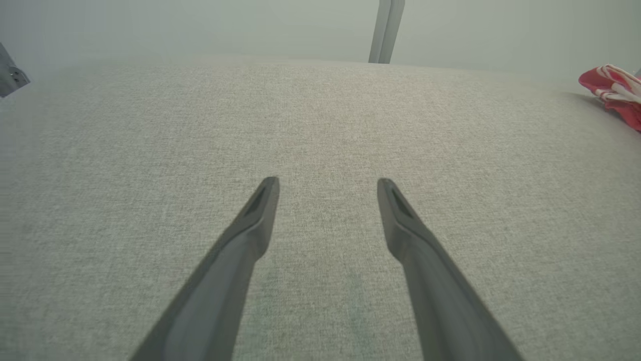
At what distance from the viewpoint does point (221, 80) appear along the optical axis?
0.298m

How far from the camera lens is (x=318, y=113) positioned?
0.837ft

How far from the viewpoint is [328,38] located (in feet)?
2.180

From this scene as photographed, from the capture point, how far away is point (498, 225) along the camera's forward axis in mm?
174

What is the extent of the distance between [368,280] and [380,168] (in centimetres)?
9.3

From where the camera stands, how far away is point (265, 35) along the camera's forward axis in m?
0.641

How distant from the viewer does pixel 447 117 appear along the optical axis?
269 millimetres

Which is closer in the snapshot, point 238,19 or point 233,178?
point 233,178

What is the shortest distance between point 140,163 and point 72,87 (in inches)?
8.06

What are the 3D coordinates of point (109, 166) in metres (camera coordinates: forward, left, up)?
(0.185, 0.166, 0.004)

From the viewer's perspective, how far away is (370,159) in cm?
21.0

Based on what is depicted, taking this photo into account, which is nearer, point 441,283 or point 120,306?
point 441,283

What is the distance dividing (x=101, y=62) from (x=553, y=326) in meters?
0.566

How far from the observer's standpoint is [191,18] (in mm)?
594

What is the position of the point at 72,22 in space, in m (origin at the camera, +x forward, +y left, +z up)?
(0.561, 0.616, 0.370)

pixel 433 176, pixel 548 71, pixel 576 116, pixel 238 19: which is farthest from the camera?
pixel 548 71

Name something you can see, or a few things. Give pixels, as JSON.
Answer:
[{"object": "garment", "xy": [614, 93]}]

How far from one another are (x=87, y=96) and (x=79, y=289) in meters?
0.240
